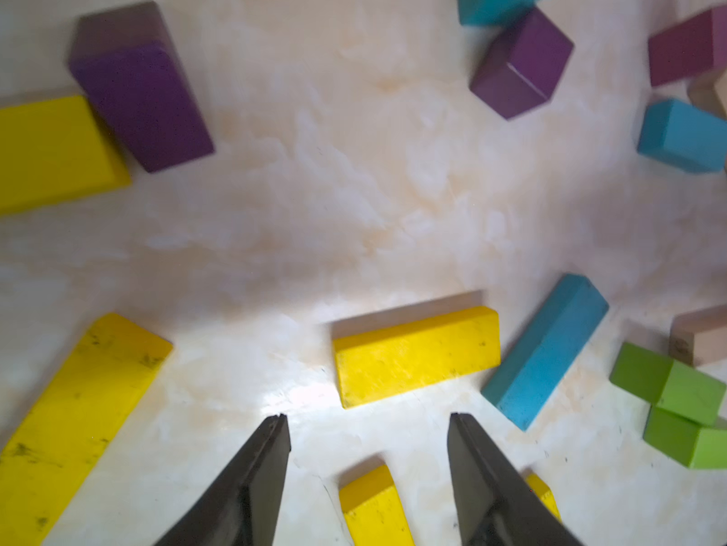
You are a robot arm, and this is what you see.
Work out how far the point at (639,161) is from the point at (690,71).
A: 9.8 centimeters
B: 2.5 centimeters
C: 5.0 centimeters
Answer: C
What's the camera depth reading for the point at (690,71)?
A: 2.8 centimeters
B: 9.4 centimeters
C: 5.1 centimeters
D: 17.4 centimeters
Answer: D
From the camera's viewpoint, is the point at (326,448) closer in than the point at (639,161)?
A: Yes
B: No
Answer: A
